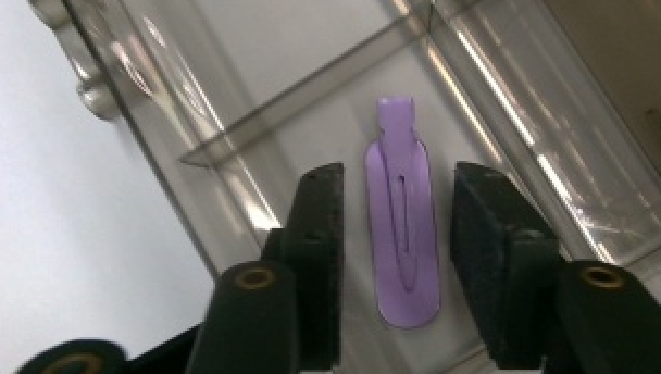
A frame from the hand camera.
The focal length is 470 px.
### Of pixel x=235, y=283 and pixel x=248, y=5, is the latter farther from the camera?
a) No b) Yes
b

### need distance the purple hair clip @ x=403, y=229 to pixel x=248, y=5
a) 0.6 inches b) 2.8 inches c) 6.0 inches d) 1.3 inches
b

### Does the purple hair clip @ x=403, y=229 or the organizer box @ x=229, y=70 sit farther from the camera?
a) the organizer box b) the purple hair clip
a

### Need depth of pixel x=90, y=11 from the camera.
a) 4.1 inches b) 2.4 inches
a

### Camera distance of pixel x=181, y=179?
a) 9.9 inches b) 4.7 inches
b

